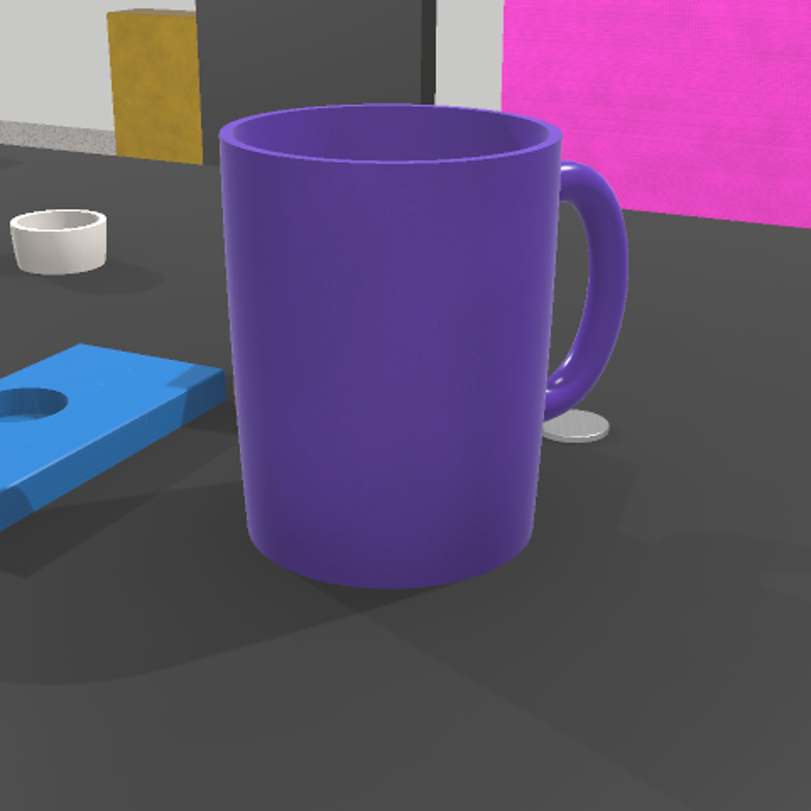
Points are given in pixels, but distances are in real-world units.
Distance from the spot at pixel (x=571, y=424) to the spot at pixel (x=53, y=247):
24.0 cm
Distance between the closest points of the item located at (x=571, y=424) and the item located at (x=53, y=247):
22.4 cm
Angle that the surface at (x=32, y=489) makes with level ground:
90 degrees
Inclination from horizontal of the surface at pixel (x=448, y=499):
87 degrees
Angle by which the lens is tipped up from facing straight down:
69 degrees
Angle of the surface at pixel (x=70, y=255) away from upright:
6 degrees
